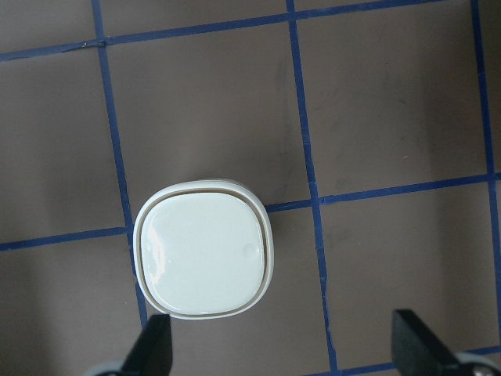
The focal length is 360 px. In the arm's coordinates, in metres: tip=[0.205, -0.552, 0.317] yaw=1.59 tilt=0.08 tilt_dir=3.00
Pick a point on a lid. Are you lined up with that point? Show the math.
Lid: pixel (202, 251)
Going straight down, the gripper lands at: (263, 247)
Error right in the picture ≈ -0.058 m
Error up in the picture ≈ -0.003 m
Picture right, in the arm's axes = (cos(yaw), sin(yaw)) = (cos(1.59), sin(1.59)) = (-0.019, 1.000)
Picture up, in the arm's axes = (-sin(yaw), cos(yaw)) = (-1.000, -0.019)
Move = error right × picture right + error up × picture up = -0.058 × (-0.019, 1.000) + (-0.003) × (-1.000, -0.019) = (0.004, -0.058) m
New position = tip + move = (0.205, -0.552) + (0.004, -0.058) = (0.209, -0.610) m
Length of the move = √(0.004² + (-0.058)²) = 0.058 m
Lined up (within 0.02 m)? 0.058 ≥ 0.02, so no
